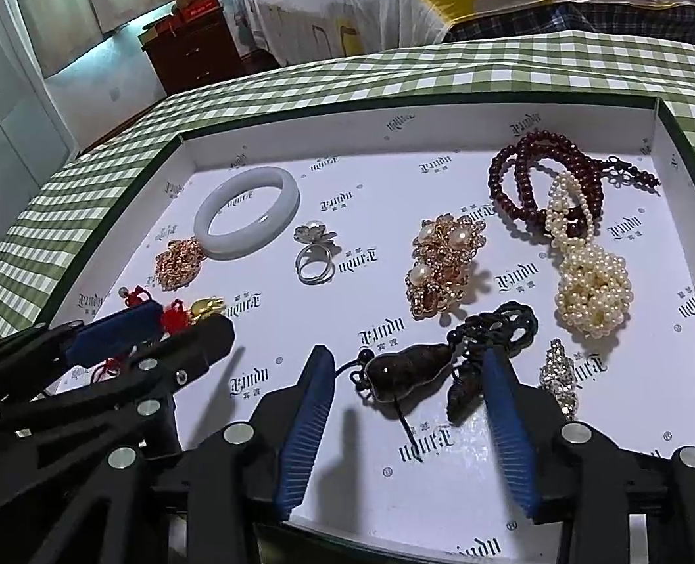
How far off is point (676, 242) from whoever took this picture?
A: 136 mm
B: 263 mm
A
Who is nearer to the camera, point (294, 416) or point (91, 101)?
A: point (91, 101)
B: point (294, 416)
B
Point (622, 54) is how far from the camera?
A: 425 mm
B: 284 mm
B
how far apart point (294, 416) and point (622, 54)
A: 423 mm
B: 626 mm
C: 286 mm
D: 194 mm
A
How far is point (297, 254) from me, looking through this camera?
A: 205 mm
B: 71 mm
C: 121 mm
A
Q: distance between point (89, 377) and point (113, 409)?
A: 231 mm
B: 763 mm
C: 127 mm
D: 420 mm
C
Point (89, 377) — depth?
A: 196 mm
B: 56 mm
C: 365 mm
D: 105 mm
A
